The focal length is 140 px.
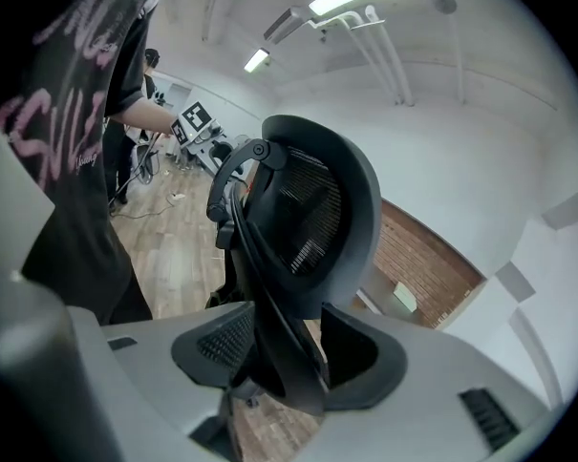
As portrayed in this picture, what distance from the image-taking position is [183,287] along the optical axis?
976 mm

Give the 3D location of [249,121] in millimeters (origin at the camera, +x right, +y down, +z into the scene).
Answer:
(-1244, -3469, 3889)

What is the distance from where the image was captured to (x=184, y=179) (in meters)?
2.574

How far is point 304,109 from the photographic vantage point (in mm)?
2843

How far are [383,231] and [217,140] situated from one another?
1800 mm

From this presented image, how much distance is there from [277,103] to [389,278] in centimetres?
553.6

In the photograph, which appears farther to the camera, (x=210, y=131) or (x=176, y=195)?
(x=176, y=195)

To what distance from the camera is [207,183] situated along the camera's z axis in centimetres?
302.8

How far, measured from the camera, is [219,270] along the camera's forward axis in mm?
1327

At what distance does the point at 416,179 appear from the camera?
47.62 inches

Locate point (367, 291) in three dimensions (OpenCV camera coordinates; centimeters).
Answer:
(60.7, 47.0, 98.9)

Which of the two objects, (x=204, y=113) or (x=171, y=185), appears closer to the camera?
(x=204, y=113)

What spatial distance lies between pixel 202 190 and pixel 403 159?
10.881ft

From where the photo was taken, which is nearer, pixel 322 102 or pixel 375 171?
pixel 375 171

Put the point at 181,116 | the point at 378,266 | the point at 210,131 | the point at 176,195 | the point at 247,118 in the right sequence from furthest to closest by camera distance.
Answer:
the point at 247,118 → the point at 176,195 → the point at 378,266 → the point at 210,131 → the point at 181,116

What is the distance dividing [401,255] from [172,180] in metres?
3.800

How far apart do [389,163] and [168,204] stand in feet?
9.633

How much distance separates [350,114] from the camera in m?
1.924

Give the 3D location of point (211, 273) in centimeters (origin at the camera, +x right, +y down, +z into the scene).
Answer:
(-73.4, 40.1, 124.9)

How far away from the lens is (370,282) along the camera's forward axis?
1152 millimetres

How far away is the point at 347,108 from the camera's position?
6.459 feet

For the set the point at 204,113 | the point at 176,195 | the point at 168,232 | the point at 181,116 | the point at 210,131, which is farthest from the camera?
the point at 176,195

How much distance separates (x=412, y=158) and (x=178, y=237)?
2.751 meters
